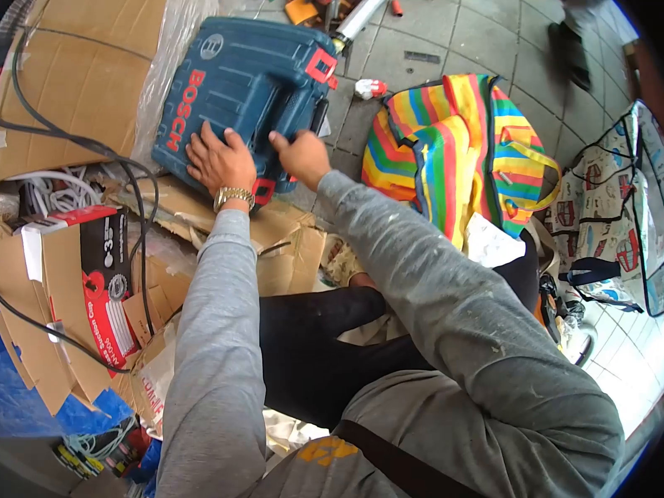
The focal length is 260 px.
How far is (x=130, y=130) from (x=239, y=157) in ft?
0.95

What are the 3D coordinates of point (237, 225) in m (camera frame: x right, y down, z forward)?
(-0.135, -0.034, 0.349)

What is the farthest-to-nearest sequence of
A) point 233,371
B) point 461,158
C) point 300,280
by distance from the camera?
point 300,280, point 461,158, point 233,371

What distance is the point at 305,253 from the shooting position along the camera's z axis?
656 mm

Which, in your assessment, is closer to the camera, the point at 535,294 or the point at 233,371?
the point at 233,371

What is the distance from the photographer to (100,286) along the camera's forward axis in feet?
1.10

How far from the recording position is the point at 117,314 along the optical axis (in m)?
0.39

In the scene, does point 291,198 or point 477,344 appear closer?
point 477,344

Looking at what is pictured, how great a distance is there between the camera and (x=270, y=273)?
21.10 inches

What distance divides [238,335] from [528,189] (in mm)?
638

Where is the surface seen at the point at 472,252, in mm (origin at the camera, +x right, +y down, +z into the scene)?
(292, 8, 473)

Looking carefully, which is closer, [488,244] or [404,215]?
[404,215]

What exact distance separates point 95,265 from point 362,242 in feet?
1.51

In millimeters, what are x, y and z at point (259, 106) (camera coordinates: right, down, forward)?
(-130, -270, 418)

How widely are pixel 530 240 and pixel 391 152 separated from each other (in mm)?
413

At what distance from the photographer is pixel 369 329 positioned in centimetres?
76.8

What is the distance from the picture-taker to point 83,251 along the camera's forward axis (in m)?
0.27

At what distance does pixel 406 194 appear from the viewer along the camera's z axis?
0.47 m

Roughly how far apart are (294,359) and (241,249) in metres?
0.24

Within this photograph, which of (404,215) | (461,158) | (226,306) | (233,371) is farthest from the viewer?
(461,158)

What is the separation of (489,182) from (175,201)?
67.7 centimetres

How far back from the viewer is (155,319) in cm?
37.7

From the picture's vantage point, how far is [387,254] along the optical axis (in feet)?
0.96
